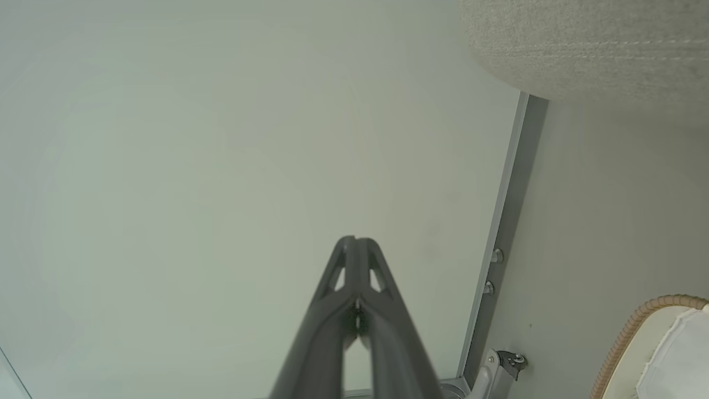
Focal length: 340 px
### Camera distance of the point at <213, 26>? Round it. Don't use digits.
sixty-one centimetres

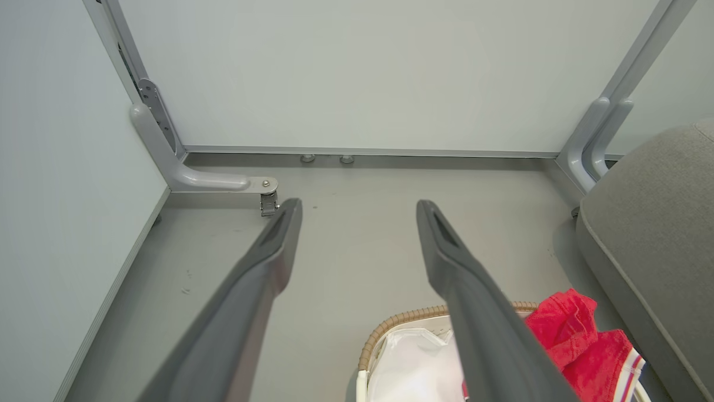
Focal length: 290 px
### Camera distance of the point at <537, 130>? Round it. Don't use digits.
seventy-three centimetres

